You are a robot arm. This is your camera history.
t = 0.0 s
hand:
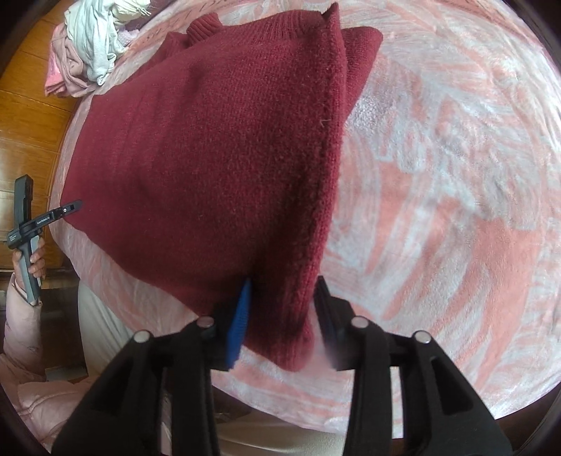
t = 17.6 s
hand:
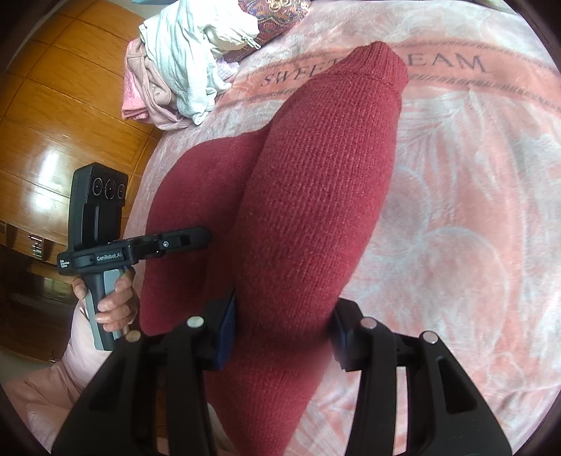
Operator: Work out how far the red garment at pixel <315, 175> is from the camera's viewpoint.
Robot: 9.8 cm
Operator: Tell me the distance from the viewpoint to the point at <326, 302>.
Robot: 9.1 cm
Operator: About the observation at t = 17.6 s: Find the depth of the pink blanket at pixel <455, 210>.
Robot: 13.2 cm
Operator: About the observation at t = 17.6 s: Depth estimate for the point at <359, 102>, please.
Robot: 10.2 cm
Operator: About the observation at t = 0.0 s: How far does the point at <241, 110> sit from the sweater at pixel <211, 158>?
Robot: 3.6 cm
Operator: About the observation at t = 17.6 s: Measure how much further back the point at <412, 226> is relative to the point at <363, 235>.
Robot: 5.4 cm
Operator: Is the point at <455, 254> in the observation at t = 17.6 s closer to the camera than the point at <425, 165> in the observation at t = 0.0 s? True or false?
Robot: False
